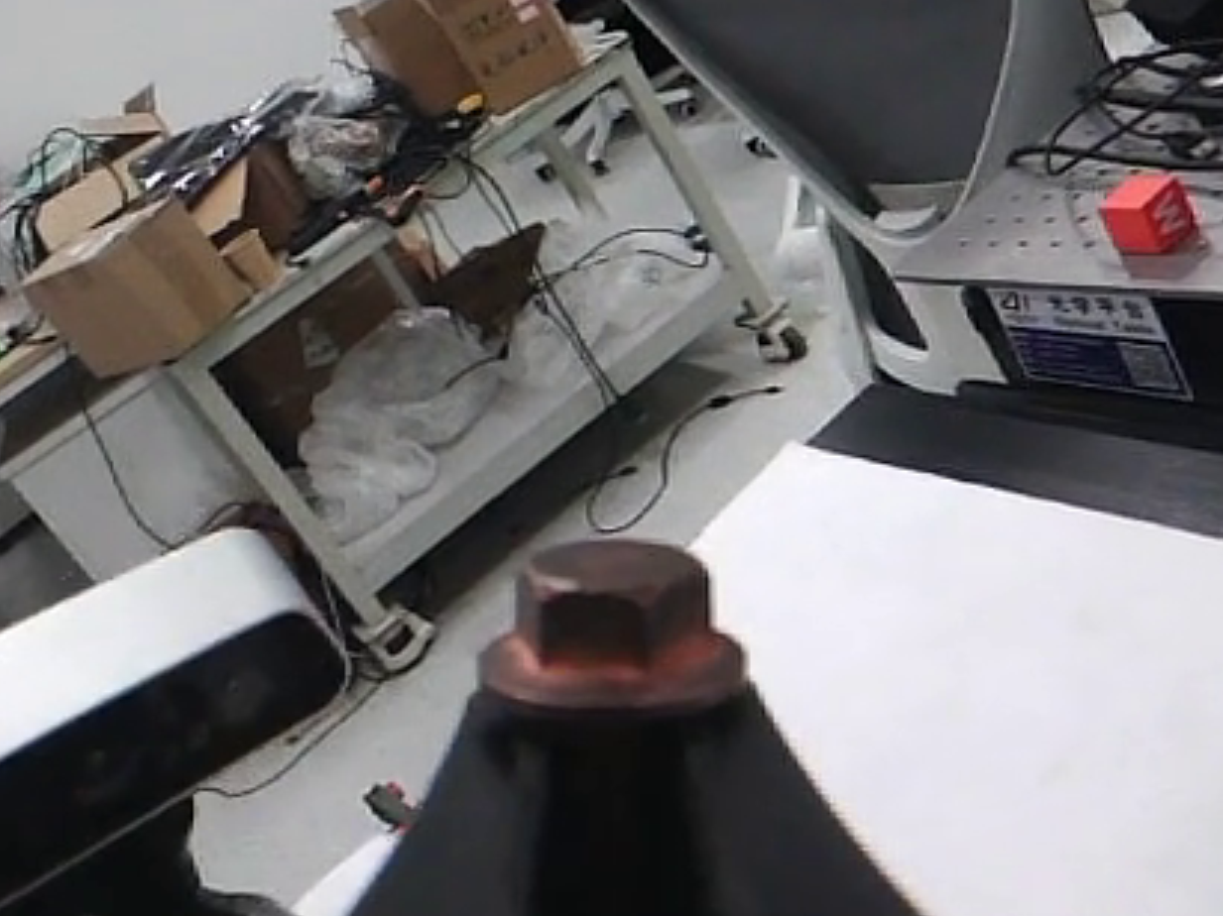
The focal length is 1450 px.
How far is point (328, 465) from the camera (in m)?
2.798
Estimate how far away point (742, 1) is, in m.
1.353
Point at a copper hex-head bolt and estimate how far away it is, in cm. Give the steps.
Position in the image: (611, 631)
Opposite edges: (613, 707), (618, 541)
Apparent span = √((618 - 613)² + (707 - 541)²) = 166 px
Actual span ≈ 1.3 cm
Distance from the camera = focal length · actual span / apparent span = 1450 · 1.3 / 166 = 11.4 cm
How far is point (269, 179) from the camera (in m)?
2.501
